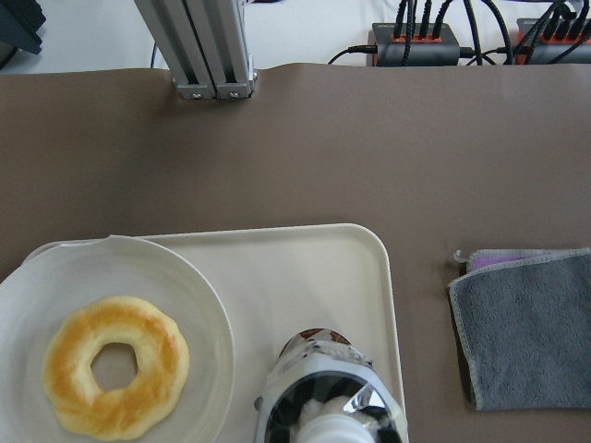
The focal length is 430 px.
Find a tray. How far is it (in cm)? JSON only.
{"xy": [283, 281], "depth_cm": 36.0}
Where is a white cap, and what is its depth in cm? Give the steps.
Position in the image: (331, 428)
Edges: (302, 428), (365, 428)
Span in the image = 365 − 302 = 63 px
Physical span ≈ 2.3 cm
Distance = focal length × physical span ÷ span in the image = 430 × 2.3 ÷ 63 = 15.7 cm
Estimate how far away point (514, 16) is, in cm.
51.6
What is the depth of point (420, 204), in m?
0.376
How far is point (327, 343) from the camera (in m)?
0.216
